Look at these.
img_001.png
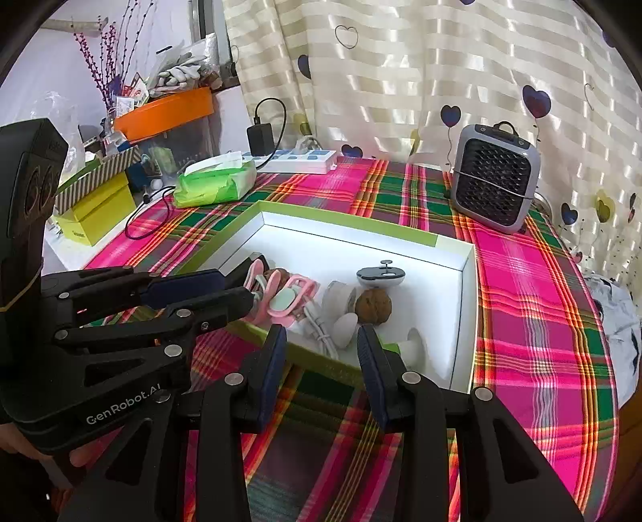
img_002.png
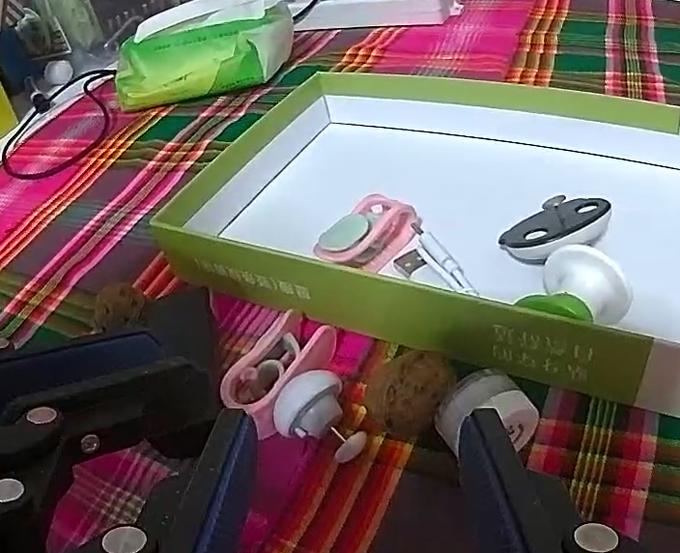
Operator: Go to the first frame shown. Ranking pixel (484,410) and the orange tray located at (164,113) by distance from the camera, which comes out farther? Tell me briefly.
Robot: Farther: the orange tray located at (164,113)
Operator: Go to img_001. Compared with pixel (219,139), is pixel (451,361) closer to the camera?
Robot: yes
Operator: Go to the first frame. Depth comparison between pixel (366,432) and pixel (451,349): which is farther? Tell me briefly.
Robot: The farther one is pixel (451,349).
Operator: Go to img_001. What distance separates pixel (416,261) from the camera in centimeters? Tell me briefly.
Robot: It's roughly 23.5 cm from the lens.
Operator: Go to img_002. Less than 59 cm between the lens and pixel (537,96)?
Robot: yes
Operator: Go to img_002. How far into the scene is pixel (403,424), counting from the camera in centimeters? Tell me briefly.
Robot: Estimated at 17.5 cm.
